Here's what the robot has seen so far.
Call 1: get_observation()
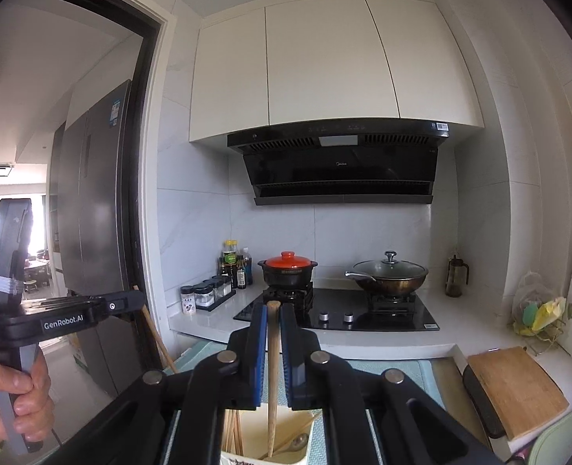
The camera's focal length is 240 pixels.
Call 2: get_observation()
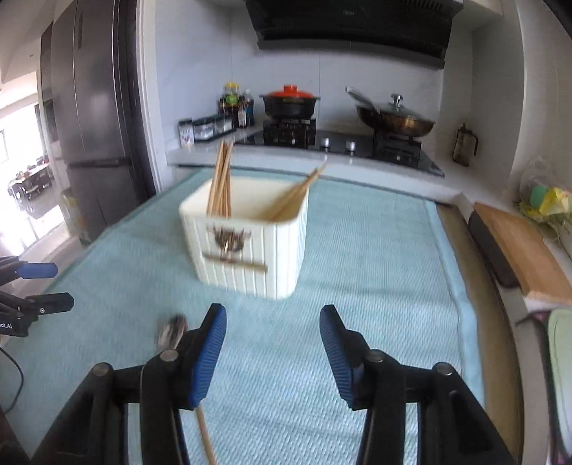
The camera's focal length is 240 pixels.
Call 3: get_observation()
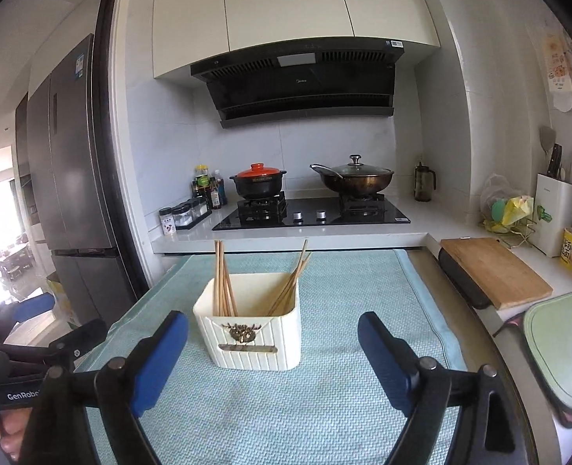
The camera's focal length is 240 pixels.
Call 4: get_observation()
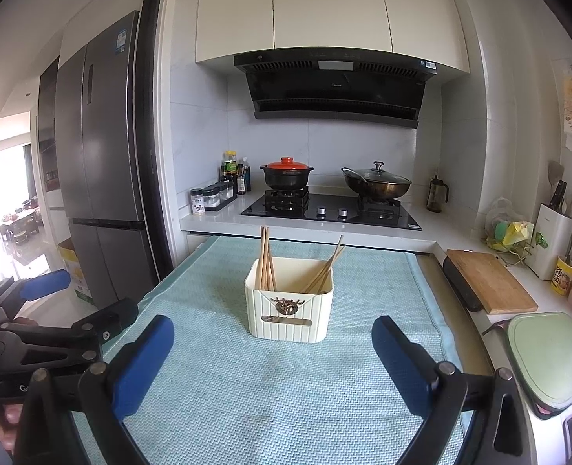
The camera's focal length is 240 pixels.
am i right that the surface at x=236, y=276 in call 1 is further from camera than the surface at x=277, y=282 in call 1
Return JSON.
{"value": true}
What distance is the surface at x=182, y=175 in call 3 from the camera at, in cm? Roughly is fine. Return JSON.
{"value_cm": 112}
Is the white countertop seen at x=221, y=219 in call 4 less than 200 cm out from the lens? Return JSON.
{"value": true}
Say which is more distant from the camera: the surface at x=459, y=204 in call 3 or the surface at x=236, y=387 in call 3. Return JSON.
{"value": "surface at x=459, y=204 in call 3"}
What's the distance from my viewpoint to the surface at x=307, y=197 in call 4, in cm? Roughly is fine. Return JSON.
{"value_cm": 120}
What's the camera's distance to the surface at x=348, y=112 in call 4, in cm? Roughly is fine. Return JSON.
{"value_cm": 110}
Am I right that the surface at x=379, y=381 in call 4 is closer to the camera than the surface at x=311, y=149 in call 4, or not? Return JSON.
{"value": true}
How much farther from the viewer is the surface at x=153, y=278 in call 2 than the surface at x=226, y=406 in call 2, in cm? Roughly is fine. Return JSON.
{"value_cm": 15}
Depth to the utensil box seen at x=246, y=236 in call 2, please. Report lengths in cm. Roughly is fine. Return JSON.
{"value_cm": 28}
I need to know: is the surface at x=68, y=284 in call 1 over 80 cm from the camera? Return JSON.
{"value": true}
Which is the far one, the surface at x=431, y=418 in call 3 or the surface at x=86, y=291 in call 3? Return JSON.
{"value": "surface at x=86, y=291 in call 3"}
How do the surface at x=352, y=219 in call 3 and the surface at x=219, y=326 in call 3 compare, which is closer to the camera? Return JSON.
{"value": "surface at x=219, y=326 in call 3"}
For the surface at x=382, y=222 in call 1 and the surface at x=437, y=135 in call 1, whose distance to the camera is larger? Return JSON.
{"value": "surface at x=382, y=222 in call 1"}
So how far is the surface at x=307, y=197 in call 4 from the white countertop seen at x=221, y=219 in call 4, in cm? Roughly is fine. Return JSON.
{"value_cm": 46}
